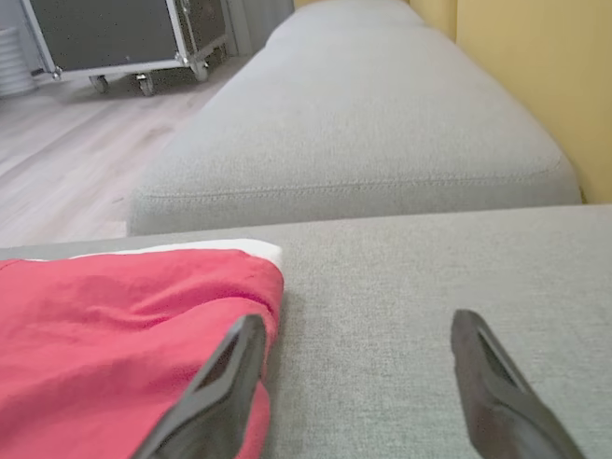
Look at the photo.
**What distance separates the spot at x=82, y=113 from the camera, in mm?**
2456 mm

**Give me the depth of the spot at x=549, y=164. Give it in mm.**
534 mm

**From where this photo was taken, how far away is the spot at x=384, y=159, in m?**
0.550 m

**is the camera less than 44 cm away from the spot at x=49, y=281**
yes

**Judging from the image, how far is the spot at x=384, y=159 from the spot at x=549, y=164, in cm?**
19.6 cm

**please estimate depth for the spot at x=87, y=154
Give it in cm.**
187.8 cm

